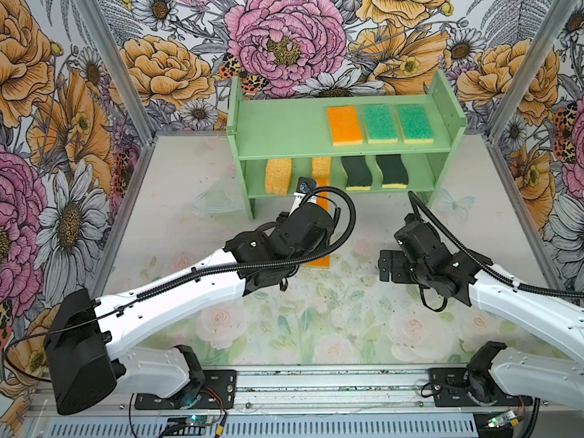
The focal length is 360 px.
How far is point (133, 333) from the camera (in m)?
0.428
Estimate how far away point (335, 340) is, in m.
0.820
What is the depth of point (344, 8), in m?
0.964
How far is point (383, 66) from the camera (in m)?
1.093
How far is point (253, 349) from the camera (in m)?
0.805
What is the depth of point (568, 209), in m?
0.934
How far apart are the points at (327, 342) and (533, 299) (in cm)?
46.2
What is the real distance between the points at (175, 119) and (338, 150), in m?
0.692
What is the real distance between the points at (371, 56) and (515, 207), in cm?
61.9
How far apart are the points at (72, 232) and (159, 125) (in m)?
0.498
